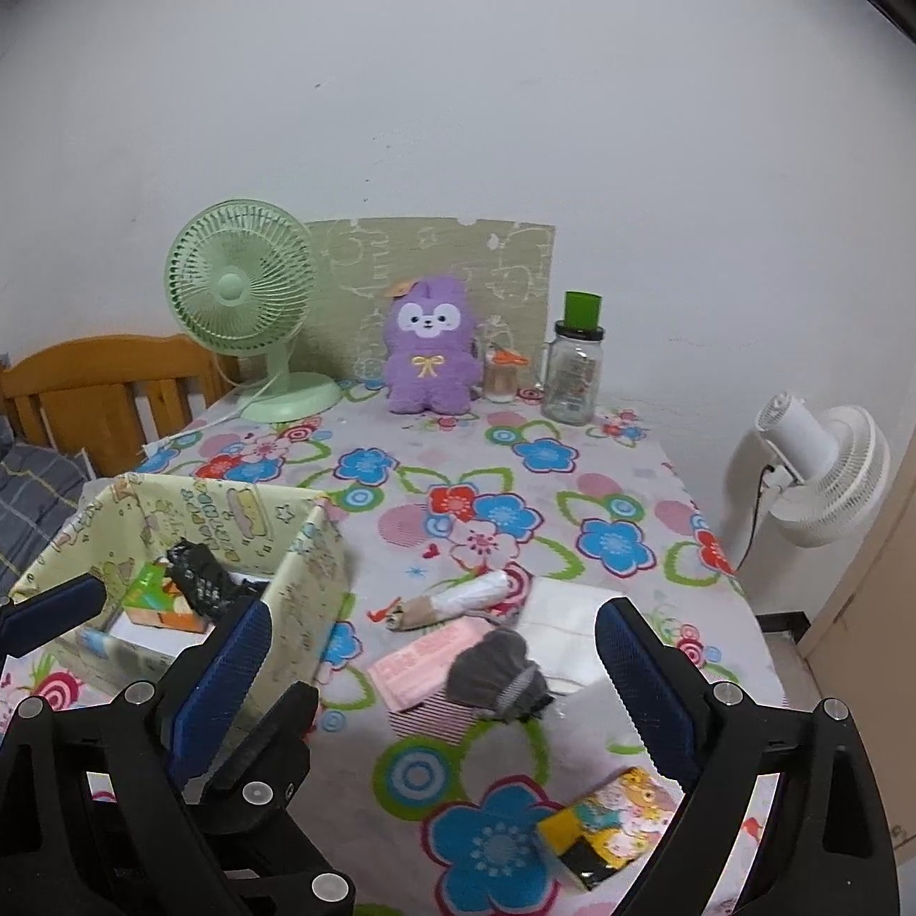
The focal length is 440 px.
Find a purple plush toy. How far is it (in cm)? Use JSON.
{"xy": [433, 370], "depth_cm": 60.8}
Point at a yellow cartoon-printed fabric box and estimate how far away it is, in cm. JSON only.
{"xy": [268, 533], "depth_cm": 30.7}
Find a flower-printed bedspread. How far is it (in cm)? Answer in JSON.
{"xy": [425, 802], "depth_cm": 20.2}
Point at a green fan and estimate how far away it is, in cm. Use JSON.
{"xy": [242, 265], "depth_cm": 45.9}
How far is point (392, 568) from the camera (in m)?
0.371
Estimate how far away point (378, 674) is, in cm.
27.7
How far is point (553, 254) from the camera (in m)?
0.620
